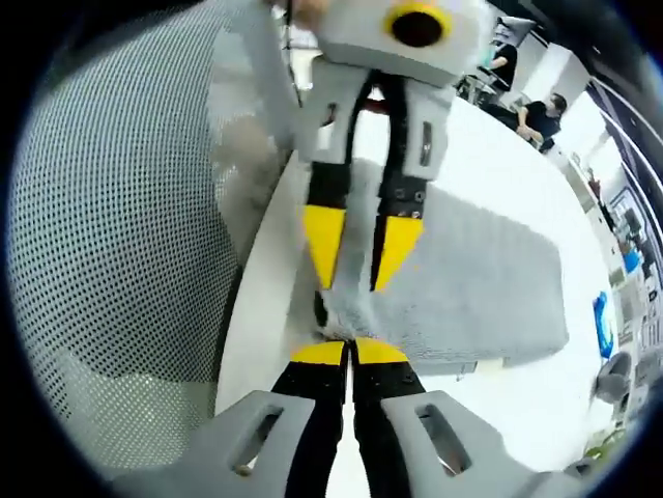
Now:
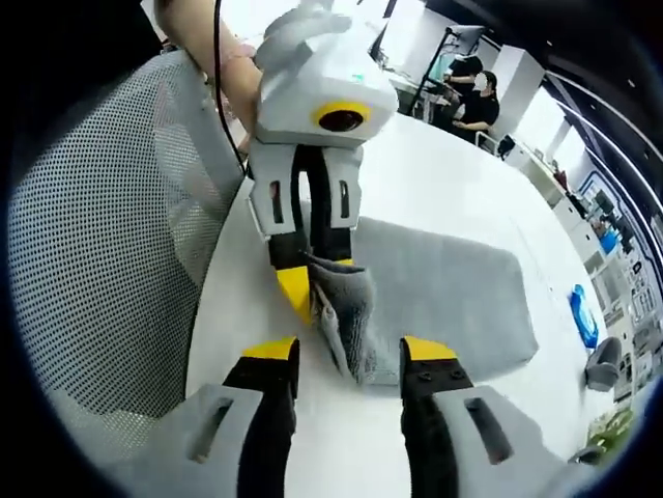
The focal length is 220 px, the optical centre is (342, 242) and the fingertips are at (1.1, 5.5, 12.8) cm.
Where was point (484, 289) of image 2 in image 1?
[530, 273]
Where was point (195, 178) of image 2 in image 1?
[250, 128]
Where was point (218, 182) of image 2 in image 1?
[273, 136]
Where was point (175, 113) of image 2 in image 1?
[237, 54]
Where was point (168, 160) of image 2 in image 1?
[224, 101]
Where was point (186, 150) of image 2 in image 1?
[245, 95]
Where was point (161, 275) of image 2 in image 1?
[200, 232]
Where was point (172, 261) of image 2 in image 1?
[213, 219]
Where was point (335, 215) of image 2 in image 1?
[411, 161]
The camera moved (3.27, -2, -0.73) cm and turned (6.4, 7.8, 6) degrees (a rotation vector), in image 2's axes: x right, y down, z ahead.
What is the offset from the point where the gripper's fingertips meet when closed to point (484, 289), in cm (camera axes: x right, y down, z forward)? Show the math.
Match in image 1: (530, 273)
Lens distortion: too large to triangulate
Depth ≈ 24.6 cm
Right of the camera ≈ 19.0 cm
Down from the camera ≈ 6.3 cm
Offset = (right, down, depth) − fingertips = (19.0, 6.3, 24.6) − (1.1, 5.5, 12.8) = (17.9, 0.8, 11.8) cm
Between the fingers? no
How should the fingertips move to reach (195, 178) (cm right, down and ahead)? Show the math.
Match in image 1: (250, 128)
Lens distortion: too large to triangulate
Depth ≈ 18.9 cm
Right of the camera ≈ -15.8 cm
Down from the camera ≈ -6.8 cm
Offset = (right, down, depth) − fingertips = (-15.8, -6.8, 18.9) − (1.1, 5.5, 12.8) = (-16.9, -12.3, 6.1) cm
Between the fingers? no
